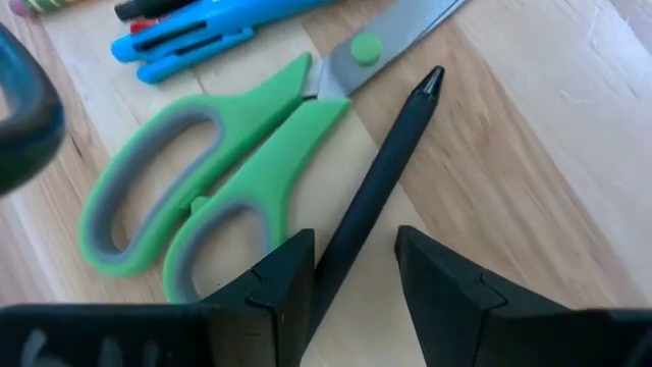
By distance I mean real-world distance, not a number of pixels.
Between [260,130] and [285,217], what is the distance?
30 millimetres

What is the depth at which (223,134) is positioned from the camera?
107 mm

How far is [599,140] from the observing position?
0.336 feet

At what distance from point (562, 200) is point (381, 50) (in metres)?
0.075

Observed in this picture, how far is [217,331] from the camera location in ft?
0.120

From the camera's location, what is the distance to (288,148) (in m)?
0.107

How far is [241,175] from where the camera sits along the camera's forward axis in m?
0.106

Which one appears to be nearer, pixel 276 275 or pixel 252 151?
pixel 276 275

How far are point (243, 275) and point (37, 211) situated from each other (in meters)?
0.100

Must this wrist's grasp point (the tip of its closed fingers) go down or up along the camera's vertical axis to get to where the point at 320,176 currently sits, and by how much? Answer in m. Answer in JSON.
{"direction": "up", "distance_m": 0.023}

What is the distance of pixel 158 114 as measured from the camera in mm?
114

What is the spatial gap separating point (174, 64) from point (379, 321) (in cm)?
11.1

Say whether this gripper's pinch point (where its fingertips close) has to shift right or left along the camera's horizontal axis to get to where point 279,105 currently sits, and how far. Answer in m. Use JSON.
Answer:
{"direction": "left", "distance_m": 0.026}

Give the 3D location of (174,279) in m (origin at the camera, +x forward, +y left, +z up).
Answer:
(0.108, 0.050, -0.030)

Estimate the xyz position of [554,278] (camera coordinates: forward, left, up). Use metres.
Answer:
(0.102, -0.071, -0.029)

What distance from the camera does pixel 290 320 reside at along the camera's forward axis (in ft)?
0.234

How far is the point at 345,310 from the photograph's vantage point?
108 millimetres

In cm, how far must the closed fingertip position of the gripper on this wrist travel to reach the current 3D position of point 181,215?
6.1

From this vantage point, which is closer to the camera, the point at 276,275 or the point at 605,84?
the point at 276,275

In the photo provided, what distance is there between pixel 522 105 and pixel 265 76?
0.085 m

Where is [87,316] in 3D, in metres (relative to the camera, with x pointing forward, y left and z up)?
(0.035, 0.026, -0.014)

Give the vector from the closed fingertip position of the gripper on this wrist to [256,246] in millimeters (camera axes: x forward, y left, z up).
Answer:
(2, 34, -1)

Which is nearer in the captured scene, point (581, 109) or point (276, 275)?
point (276, 275)

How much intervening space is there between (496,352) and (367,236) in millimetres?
55

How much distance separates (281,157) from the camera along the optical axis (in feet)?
0.351
